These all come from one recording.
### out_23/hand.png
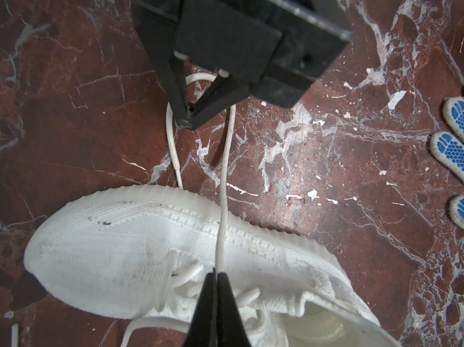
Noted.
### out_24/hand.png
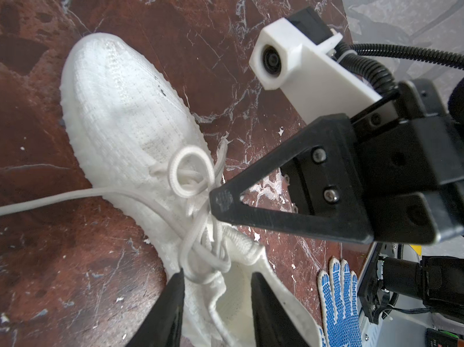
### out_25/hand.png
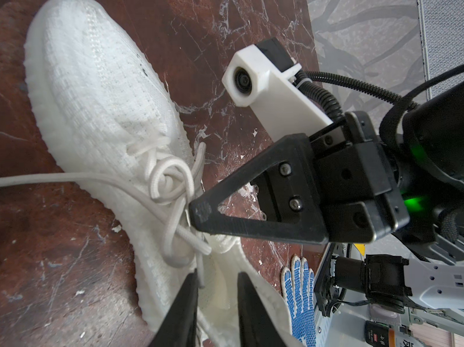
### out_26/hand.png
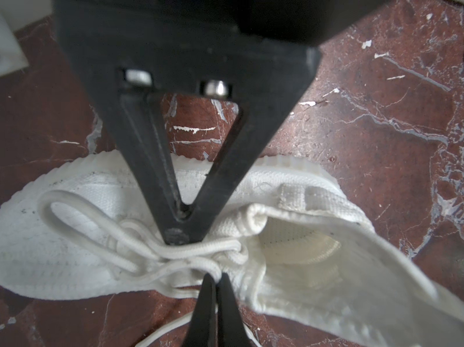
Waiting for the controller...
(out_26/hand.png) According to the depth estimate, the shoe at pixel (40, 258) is 11.7cm from the camera.
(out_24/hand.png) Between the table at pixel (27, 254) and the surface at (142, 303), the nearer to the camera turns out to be the table at pixel (27, 254).
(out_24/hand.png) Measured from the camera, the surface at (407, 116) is 9.6cm away.
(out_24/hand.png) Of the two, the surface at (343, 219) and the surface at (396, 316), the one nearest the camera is the surface at (343, 219).
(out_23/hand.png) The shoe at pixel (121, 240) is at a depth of 12.9cm.
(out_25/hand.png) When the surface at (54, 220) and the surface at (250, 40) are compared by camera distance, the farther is the surface at (250, 40).
